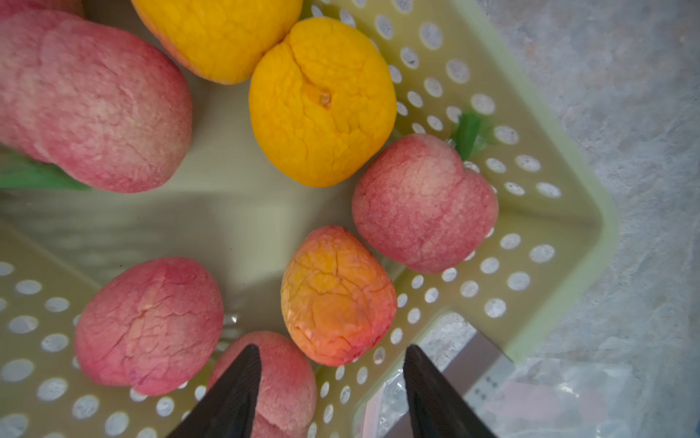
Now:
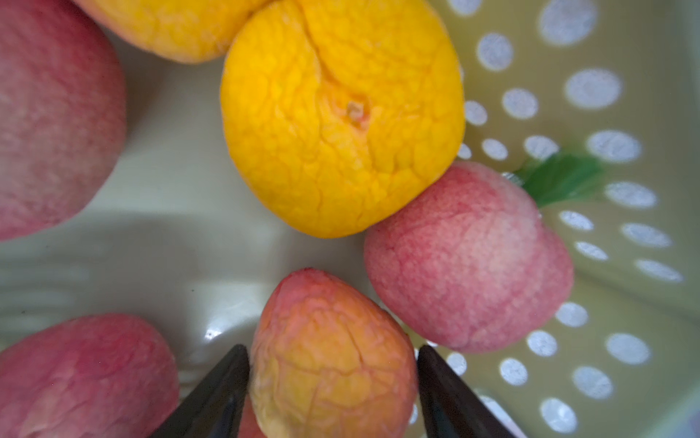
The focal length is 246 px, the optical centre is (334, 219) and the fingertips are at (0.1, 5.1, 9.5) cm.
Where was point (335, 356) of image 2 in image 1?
[321, 261]
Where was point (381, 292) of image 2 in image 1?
[361, 228]
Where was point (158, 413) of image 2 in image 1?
[212, 319]
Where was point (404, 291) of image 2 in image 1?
[372, 220]
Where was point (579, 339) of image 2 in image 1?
[514, 256]
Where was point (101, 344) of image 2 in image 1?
[177, 266]
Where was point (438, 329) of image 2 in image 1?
[396, 243]
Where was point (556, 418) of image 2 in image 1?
[494, 310]
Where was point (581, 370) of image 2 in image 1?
[513, 275]
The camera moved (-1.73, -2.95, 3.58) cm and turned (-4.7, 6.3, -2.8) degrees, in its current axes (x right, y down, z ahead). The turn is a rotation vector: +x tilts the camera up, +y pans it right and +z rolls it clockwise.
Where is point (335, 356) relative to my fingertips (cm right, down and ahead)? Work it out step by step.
Same point in image 1: (321, 261)
Lens distortion: small
With the camera's turn undone = (321, 261) rotated by (4.7, -6.3, 2.8) degrees = (292, 240)
Disparity in y = 240 − 356 = -116 px
Pixels from centre = 240 − 219 = 21 px
Depth = (focal length × move down − pixels from centre × move ahead) / disparity = (246 × (-2.95) − 21 × 3.58) / (-116) = (-725.7 − 75.18) / (-116) = -800.88 / (-116) = 6.9 cm
Right of the camera ≈ 0.0 cm
Down from the camera ≈ 3.6 cm
Offset = (right, down, depth) − fingertips = (0.0, 3.6, 6.9) − (0.1, 5.1, 9.5) = (-0.1, -1.5, -2.6) cm
Between the fingers? no
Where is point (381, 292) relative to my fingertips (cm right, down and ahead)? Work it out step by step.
Same point in image 1: (361, 228)
Lens distortion: small
With the camera's turn undone = (361, 228) rotated by (4.7, -6.3, 2.8) degrees = (334, 208)
Disparity in y = 208 − 292 = -84 px
Pixels from centre = 208 − 219 = -11 px
Depth = (focal length × move down − pixels from centre × move ahead) / disparity = (246 × (-2.95) − (-11) × 3.58) / (-84) = (-725.7 − (-39.38)) / (-84) = -686.32 / (-84) = 8.2 cm
Right of the camera = (x − centre x) × depth / focal length = (381 − 334) × 8.2 / 246 = 1.6 cm
Down from the camera = (y − centre y) × depth / focal length = (292 − 219) × 8.2 / 246 = 2.4 cm
Offset = (right, down, depth) − fingertips = (1.6, 2.4, 8.2) − (0.1, 5.1, 9.5) = (1.5, -2.7, -1.3) cm
Between the fingers? no
